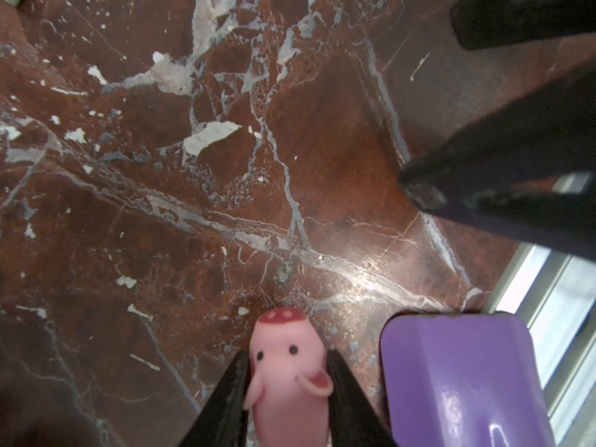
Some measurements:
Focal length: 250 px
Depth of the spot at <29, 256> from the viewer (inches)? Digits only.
4.4
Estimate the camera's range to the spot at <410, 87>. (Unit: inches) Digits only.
4.8
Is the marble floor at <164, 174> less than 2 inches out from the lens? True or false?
False.
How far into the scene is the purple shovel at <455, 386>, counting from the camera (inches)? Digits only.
4.3
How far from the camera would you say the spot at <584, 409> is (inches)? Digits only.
4.9
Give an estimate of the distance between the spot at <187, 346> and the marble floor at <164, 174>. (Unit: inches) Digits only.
3.0
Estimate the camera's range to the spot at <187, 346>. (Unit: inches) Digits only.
4.5
